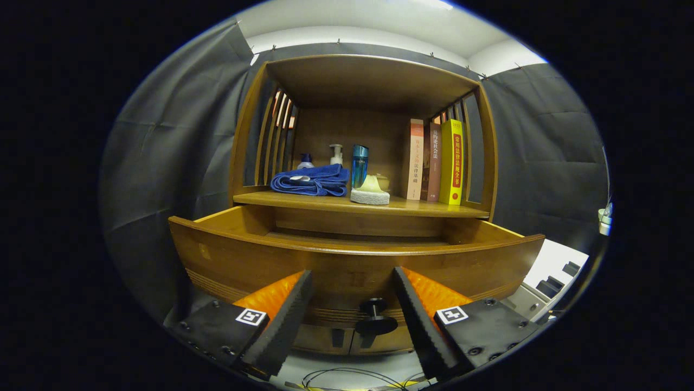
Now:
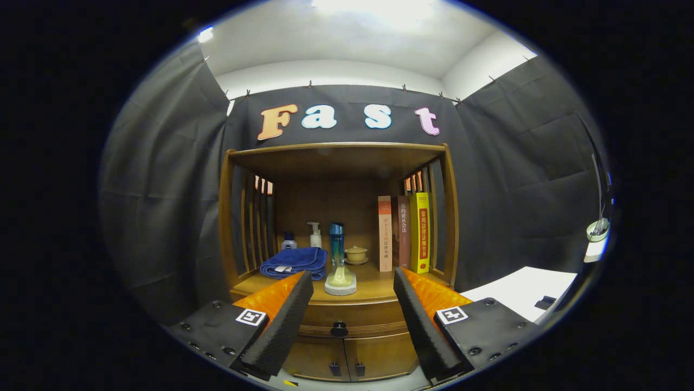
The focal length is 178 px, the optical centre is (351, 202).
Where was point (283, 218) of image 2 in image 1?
[303, 143]
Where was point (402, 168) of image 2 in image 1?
[433, 101]
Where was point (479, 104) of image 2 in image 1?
[504, 82]
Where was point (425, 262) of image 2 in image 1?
[457, 191]
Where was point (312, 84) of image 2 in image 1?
[340, 41]
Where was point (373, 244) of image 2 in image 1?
[397, 175]
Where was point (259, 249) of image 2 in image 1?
[273, 168]
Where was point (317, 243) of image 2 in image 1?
[338, 168]
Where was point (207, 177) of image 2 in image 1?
[224, 115]
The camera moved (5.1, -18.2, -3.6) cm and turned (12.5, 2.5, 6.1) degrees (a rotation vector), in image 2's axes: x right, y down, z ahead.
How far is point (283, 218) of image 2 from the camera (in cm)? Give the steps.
Match in image 1: (303, 143)
Lens distortion: too large to triangulate
Depth by eye ~ 73.7 cm
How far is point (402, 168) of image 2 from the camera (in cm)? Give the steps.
Match in image 1: (433, 101)
Lens distortion: too large to triangulate
Depth by eye ~ 59.3 cm
